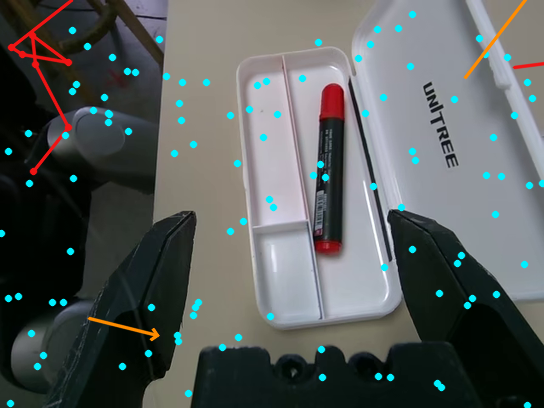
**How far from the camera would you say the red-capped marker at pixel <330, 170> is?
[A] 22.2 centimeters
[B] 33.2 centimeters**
A

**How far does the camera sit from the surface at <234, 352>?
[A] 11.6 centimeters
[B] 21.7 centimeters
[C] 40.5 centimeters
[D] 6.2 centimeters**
D

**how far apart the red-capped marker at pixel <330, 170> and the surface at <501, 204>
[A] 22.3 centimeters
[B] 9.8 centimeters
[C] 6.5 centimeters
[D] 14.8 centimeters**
B

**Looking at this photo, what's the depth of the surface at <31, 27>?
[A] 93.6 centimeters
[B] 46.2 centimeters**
A

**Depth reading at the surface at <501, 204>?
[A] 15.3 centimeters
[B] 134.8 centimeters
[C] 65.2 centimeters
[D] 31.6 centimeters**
A

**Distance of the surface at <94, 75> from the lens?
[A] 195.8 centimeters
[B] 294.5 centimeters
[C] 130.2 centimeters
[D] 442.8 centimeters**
C

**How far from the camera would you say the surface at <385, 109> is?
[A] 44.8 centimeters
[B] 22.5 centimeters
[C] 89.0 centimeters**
B

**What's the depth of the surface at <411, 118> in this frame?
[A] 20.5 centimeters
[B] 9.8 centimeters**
A

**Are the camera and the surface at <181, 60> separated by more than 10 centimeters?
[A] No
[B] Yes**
B

